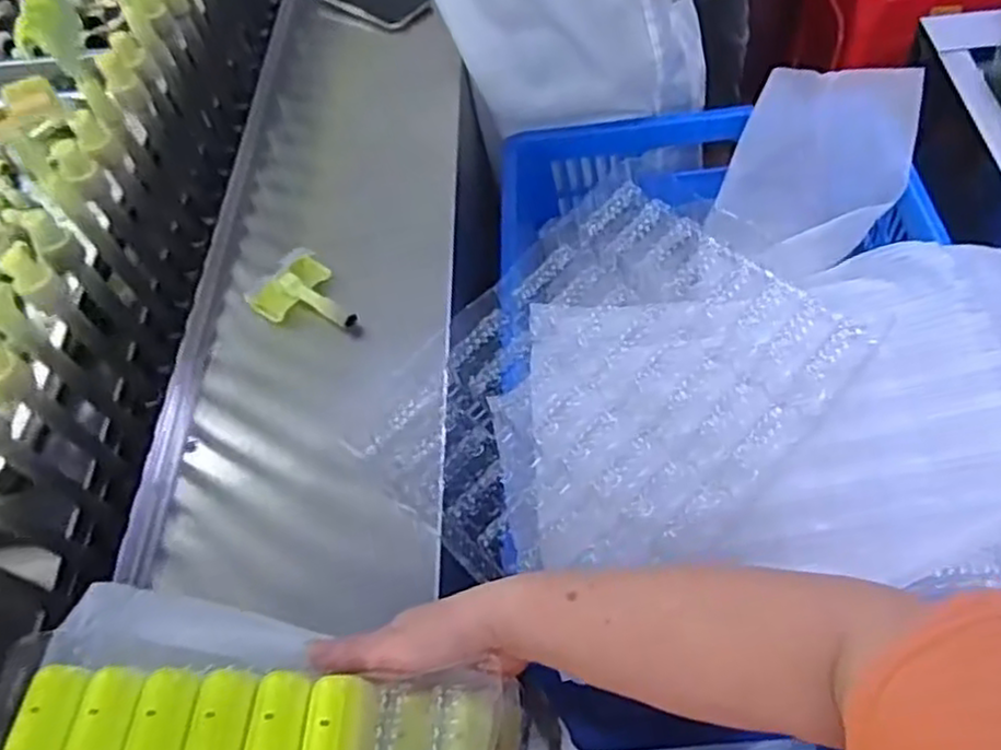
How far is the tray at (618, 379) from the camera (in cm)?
60.4
